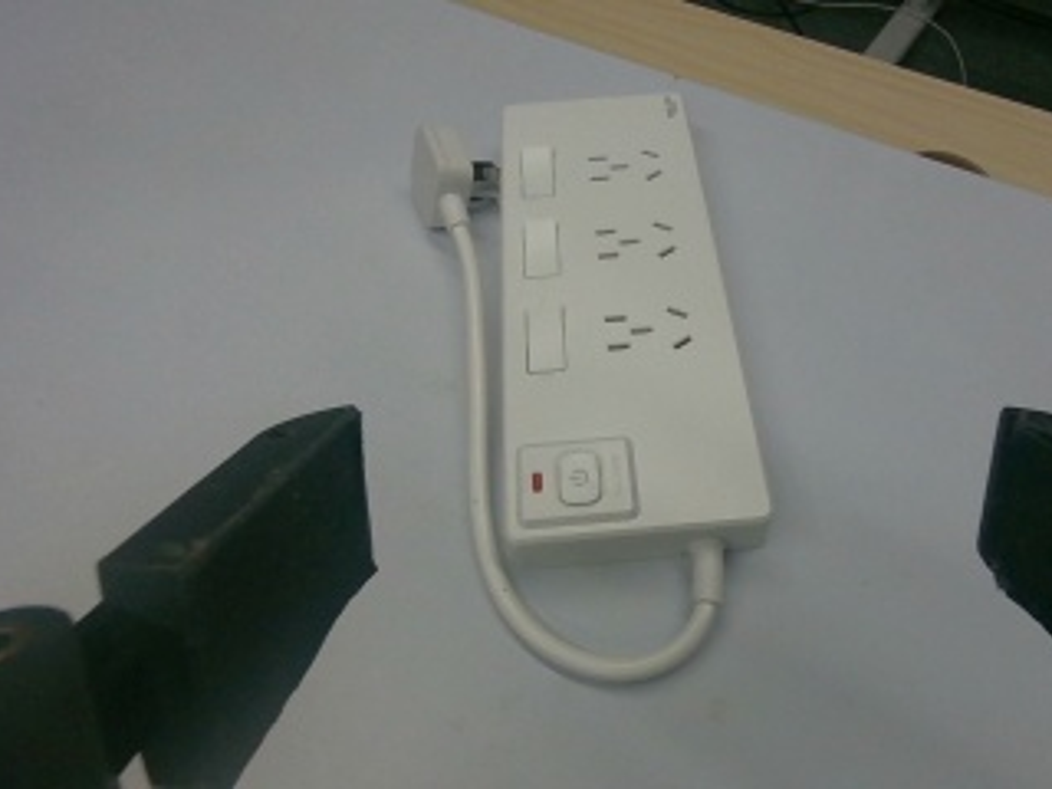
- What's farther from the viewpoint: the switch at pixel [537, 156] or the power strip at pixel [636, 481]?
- The farther one is the switch.
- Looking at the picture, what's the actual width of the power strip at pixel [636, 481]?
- 0.082 m, roughly.
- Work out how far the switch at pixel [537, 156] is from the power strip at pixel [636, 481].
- Just about 0.159 m.
